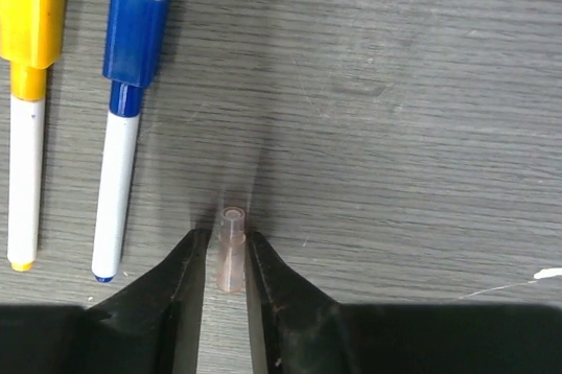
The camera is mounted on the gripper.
How much lateral travel brings the tool tip in line with the small pale translucent pen cap near [232, 221]?
Answer: Right: 0.003m.
